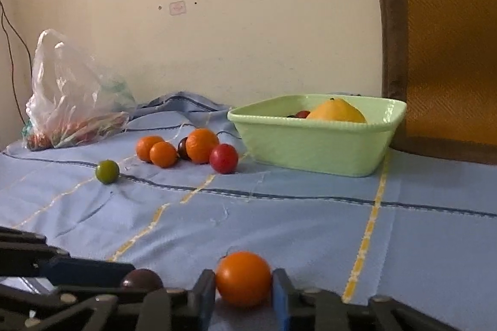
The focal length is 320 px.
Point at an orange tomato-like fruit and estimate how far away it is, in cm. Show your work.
Position in the image: (243, 278)
Edge pixels: (243, 251), (243, 308)
Apparent size = 308 - 251 = 57 px
True size ≈ 2.7 cm
Distance from the camera = focal length × true size / apparent size = 320 × 2.7 / 57 = 15.2 cm
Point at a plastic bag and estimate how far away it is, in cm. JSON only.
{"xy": [74, 98], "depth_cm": 52.1}
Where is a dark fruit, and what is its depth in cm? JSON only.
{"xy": [141, 278], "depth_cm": 16.1}
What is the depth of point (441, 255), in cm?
17.1
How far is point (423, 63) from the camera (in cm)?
37.0
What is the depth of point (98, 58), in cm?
61.2
